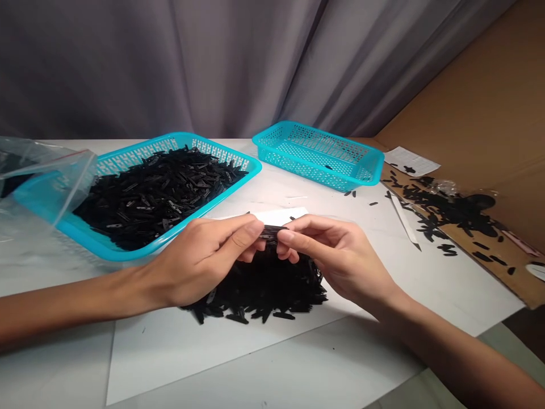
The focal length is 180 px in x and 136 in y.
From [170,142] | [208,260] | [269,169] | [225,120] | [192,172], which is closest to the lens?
[208,260]

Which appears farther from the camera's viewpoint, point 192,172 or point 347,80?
point 347,80

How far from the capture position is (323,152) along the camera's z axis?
50.0 cm

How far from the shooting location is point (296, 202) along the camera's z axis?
354mm

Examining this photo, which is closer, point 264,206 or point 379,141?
point 264,206

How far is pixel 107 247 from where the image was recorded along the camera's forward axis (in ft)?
0.536

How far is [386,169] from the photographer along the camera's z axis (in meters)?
0.507

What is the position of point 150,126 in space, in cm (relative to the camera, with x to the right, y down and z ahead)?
(-28.8, -24.5, 38.1)

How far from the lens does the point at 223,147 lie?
0.326 meters

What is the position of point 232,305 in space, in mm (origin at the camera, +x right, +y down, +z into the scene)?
(-48, 157, 209)

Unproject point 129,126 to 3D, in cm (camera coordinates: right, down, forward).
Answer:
(-32.8, -23.9, 36.5)

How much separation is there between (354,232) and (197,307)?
203mm

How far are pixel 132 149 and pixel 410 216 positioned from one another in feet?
1.815

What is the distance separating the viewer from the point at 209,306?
0.658 feet

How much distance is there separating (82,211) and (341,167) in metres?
0.530

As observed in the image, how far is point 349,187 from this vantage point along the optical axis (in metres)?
0.408

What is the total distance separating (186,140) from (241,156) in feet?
0.419

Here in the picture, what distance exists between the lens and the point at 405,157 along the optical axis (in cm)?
56.0

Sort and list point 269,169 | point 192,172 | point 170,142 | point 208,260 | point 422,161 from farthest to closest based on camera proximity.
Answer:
point 422,161 → point 269,169 → point 170,142 → point 192,172 → point 208,260

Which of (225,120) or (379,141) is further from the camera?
(379,141)

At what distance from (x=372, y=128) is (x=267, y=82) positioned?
42.2 centimetres

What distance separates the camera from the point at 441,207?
0.440 metres

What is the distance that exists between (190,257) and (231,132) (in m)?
0.468
